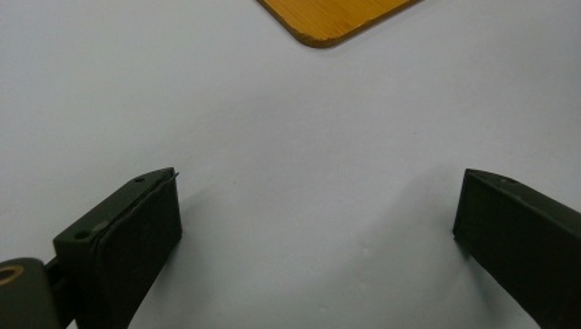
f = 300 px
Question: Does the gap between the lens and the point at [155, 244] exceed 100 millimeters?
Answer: nope

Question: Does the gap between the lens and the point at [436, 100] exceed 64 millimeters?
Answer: yep

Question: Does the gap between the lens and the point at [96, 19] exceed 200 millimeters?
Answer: nope

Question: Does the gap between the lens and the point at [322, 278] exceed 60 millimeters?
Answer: yep

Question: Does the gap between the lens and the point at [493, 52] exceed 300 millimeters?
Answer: nope

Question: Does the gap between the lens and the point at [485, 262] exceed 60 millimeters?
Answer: yep

